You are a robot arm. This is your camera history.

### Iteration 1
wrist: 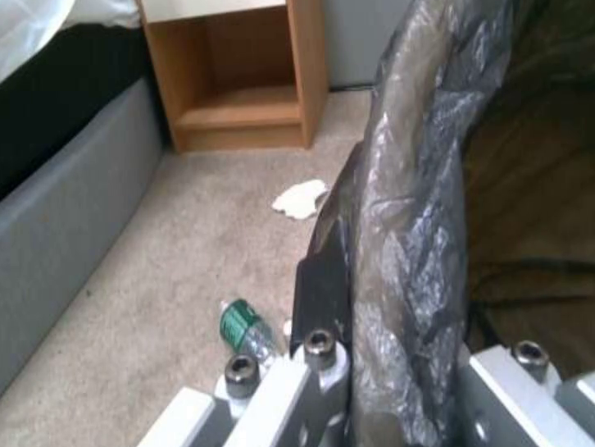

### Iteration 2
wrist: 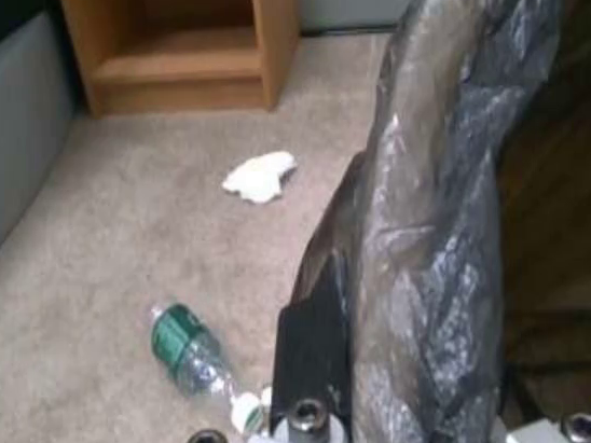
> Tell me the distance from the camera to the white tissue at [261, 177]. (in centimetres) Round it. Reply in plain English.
Close to 89 cm.
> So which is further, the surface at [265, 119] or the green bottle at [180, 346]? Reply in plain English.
the surface at [265, 119]
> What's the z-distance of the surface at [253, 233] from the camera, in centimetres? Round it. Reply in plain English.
Estimated at 80 cm.
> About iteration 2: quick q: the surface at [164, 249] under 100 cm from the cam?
Yes
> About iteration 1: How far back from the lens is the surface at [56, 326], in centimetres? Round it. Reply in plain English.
74 cm or so.
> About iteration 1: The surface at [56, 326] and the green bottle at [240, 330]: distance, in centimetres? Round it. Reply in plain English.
My estimate is 37 cm.
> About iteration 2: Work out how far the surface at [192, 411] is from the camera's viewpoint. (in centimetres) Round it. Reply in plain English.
58 cm, roughly.
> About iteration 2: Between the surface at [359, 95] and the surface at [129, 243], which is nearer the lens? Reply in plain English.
The surface at [129, 243], by the look of it.
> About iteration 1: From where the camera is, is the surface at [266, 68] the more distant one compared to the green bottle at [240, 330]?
Yes
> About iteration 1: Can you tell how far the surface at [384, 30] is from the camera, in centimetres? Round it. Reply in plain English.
121 cm, roughly.
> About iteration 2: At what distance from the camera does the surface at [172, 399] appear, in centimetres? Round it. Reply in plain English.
60 cm or so.
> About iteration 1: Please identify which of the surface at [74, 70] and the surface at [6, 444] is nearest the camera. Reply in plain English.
The closer one is the surface at [6, 444].
